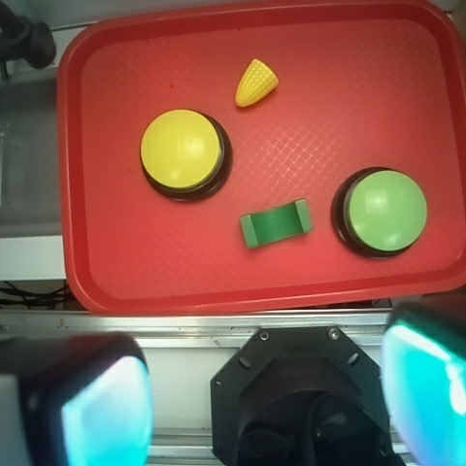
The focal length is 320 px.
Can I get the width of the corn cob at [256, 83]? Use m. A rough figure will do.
Maybe 0.03 m.
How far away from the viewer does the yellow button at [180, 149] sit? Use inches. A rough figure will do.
11 in or so.
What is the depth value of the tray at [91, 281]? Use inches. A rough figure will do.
Approximately 12 in.
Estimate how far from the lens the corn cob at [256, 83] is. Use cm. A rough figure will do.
Depth: 29 cm.
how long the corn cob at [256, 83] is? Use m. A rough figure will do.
0.04 m or so.
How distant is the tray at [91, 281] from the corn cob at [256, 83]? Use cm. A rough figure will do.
roughly 24 cm
